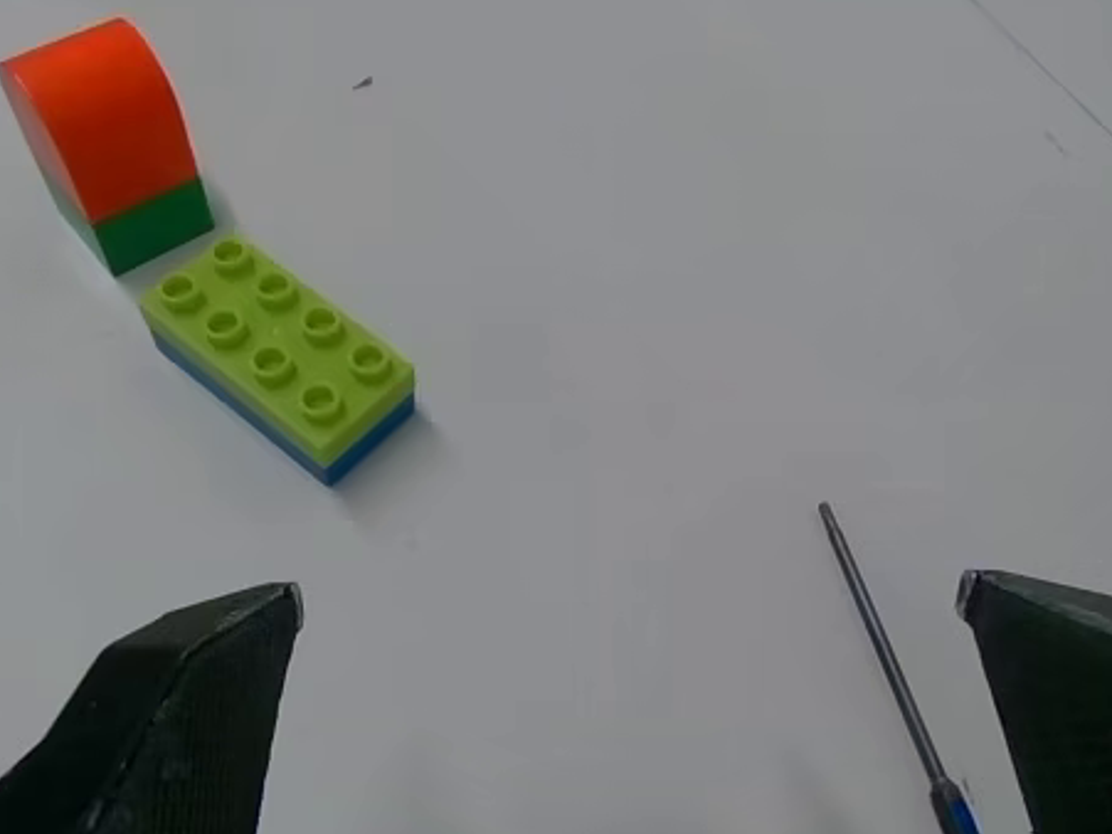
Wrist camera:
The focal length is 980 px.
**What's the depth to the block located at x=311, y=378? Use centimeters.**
22.7cm

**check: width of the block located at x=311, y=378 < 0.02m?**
no

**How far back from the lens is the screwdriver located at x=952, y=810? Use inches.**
8.1in

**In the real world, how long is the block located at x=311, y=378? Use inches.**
2.5in

